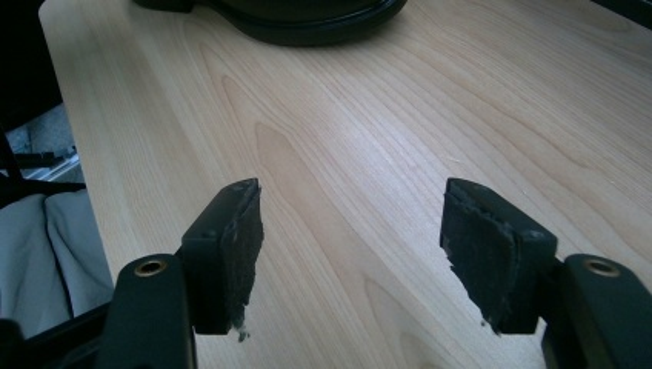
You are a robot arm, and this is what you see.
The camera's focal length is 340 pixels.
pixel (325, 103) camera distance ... 0.228 m
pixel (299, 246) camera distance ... 0.188 m
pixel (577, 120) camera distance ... 0.187 m
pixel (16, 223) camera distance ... 0.241 m
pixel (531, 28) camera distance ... 0.221 m
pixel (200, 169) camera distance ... 0.225 m
